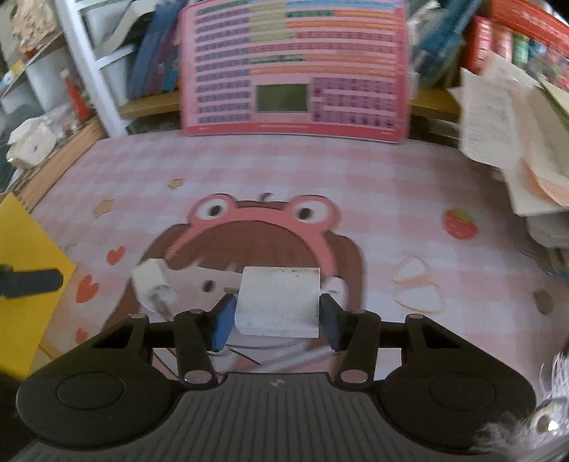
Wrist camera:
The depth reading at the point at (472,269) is 17.3 centimetres.
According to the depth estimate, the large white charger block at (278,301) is 13.7 centimetres from the camera.
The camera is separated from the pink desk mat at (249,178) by 28.2 centimetres.
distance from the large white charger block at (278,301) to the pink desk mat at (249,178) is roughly 17.7 centimetres
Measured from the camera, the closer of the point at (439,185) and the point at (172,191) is the point at (439,185).
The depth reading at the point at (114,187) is 32.3 centimetres.
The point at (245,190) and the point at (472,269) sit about 22.6 centimetres from each other.
